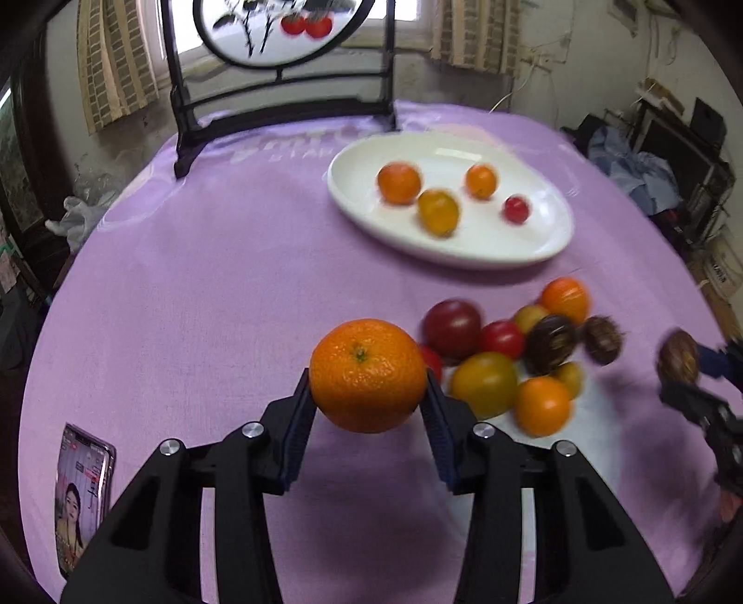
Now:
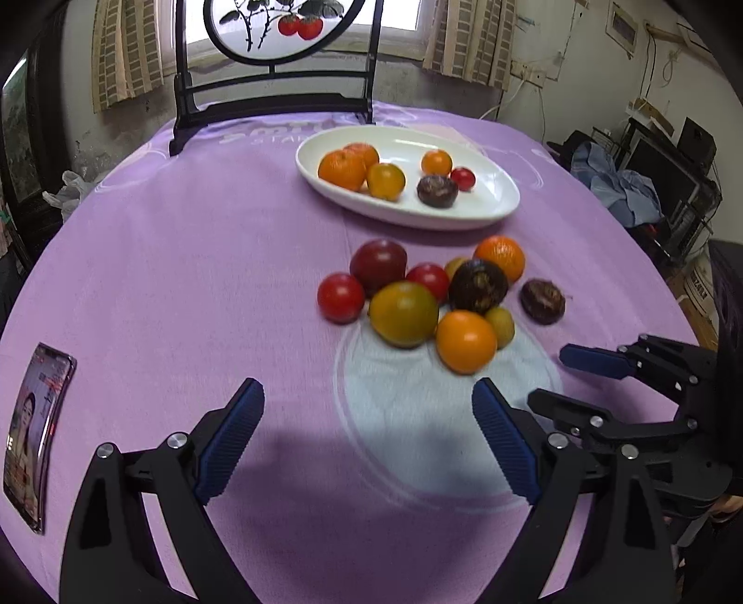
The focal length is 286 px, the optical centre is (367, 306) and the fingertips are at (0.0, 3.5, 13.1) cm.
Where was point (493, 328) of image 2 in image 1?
[567, 387]
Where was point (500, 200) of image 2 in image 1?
[554, 226]
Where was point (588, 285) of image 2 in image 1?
[636, 309]
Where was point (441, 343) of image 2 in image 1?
[522, 410]
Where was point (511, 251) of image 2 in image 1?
[577, 293]
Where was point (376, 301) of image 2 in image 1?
[460, 377]
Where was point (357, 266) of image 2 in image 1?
[430, 333]
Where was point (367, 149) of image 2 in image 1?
[407, 170]
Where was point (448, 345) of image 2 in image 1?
[529, 413]
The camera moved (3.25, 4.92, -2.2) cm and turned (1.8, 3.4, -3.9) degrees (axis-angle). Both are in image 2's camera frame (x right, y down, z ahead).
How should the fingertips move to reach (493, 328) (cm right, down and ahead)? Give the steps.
Same point in image 1: (567, 387)
Lens distortion: too large to triangulate
Depth: about 17.1 cm
Right of the camera: about 8.1 cm
Down from the camera: about 1.4 cm
Offset = (right, down, depth) - fingertips = (8.1, 1.4, 17.1) - (0.0, 3.5, 13.1) = (8.1, -2.1, 4.0) cm
Between the fingers? no
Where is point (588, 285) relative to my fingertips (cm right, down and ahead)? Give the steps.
Same point in image 1: (636, 309)
Lens distortion: too large to triangulate
Depth: about 24.0 cm
Right of the camera: about 23.8 cm
Down from the camera: about -2.2 cm
Offset = (right, down, depth) - fingertips = (23.8, -2.2, 24.0) - (0.0, 3.5, 13.1) = (23.8, -5.7, 10.9) cm
Between the fingers? no
